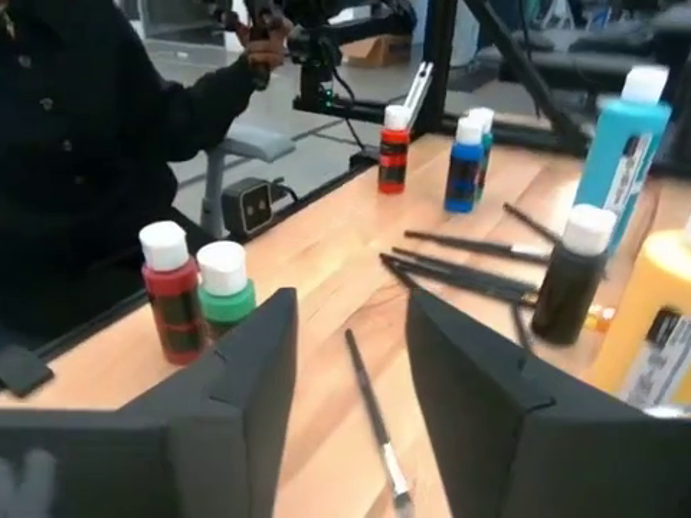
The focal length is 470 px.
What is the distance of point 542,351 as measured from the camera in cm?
34.5

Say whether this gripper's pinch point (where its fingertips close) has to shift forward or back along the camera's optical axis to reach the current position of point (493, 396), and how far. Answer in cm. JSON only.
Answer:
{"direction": "back", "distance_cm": 4.2}

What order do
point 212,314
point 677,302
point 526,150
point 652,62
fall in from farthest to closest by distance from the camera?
point 652,62 → point 526,150 → point 212,314 → point 677,302

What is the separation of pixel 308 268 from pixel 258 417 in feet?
1.22

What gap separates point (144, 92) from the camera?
0.73 metres

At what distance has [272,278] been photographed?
0.42m

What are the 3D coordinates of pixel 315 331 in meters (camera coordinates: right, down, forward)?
(-0.023, 0.056, 0.358)

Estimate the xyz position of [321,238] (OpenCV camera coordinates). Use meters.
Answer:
(-0.025, -0.021, 0.482)

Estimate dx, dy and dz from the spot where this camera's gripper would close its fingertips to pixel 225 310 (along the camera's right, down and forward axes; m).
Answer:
(-0.075, 0.011, 0.162)

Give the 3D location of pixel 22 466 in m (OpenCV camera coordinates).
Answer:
(-0.025, 0.016, 0.034)

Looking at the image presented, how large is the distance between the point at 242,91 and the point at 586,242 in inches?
26.28

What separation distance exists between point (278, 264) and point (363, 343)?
0.13 meters

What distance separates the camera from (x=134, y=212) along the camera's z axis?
76.4 cm

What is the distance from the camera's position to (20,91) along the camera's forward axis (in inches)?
21.18

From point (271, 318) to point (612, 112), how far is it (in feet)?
1.35

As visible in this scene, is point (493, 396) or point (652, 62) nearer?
point (493, 396)

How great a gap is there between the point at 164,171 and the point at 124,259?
0.18 m

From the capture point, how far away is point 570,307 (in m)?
0.33

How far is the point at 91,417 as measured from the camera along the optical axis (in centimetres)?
3.3

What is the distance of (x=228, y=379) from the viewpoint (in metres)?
0.06

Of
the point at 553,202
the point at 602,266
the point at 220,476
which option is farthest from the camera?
the point at 553,202

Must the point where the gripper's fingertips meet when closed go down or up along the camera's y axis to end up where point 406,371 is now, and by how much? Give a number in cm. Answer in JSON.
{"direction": "down", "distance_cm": 5.9}

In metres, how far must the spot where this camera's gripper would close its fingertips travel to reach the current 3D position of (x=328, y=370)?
0.22

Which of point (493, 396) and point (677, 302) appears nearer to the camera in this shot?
point (493, 396)

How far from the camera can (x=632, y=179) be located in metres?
0.41

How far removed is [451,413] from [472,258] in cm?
38.6

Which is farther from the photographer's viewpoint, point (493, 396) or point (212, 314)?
point (212, 314)
